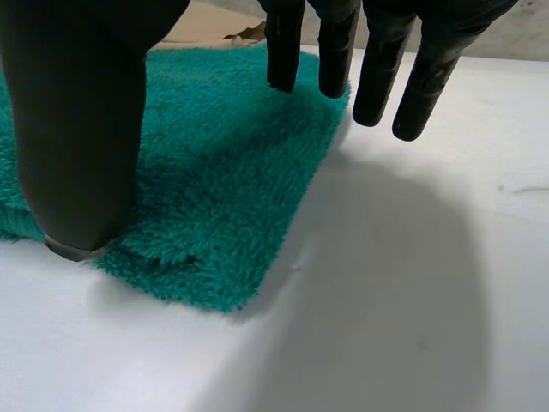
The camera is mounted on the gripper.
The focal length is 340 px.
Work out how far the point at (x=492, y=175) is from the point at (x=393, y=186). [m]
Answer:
0.057 metres
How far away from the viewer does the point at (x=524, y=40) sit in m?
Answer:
0.523 metres
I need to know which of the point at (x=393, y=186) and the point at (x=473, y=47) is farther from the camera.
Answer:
the point at (x=473, y=47)
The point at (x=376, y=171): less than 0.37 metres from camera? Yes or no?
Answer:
yes
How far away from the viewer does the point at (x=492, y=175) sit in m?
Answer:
0.174 metres
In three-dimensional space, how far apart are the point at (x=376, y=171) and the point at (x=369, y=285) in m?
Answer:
0.080 metres
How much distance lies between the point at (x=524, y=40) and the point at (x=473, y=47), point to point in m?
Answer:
0.069 metres
